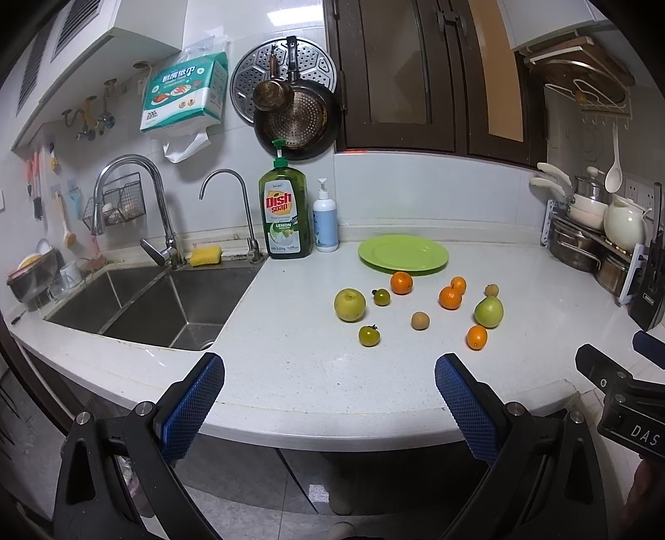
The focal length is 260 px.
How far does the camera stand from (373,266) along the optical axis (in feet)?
1.871

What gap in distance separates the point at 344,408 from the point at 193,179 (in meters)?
0.747

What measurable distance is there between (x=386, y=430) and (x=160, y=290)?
0.700 meters

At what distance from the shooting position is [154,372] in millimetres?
301

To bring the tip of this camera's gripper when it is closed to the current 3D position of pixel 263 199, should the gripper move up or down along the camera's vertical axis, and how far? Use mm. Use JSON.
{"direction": "up", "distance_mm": 230}

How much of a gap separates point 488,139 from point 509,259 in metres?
0.392

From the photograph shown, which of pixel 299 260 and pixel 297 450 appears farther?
pixel 299 260

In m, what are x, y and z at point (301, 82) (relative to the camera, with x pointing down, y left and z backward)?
(-0.501, 0.070, -0.495)

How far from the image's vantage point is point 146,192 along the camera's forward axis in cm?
67.9

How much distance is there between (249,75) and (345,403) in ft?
2.550

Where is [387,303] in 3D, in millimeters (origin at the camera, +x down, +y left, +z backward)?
(35, -98, -427)

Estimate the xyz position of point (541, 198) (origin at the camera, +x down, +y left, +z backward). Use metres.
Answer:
(-0.281, -0.714, -0.604)

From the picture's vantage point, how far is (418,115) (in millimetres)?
611

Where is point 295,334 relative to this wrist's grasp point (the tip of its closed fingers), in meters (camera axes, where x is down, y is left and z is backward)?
(0.044, 0.051, -0.249)

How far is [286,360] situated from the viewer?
329mm

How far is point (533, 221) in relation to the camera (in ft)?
2.121

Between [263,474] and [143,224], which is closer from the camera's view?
[263,474]

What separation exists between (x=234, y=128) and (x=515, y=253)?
88.9 centimetres

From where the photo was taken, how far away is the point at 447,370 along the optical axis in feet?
0.310

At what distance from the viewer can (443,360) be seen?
0.099 meters

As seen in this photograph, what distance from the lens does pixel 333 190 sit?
66.8 cm

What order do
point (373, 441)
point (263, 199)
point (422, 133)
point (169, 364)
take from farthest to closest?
point (422, 133) > point (263, 199) > point (169, 364) > point (373, 441)

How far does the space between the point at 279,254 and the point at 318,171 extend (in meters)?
0.251

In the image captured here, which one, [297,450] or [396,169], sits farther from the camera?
[396,169]

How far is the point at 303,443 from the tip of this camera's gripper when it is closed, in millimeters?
175

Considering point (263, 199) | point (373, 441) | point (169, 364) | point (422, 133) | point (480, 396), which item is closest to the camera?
point (480, 396)

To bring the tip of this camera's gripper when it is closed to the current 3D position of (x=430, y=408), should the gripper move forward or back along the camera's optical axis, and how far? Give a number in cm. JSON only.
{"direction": "forward", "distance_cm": 11.3}
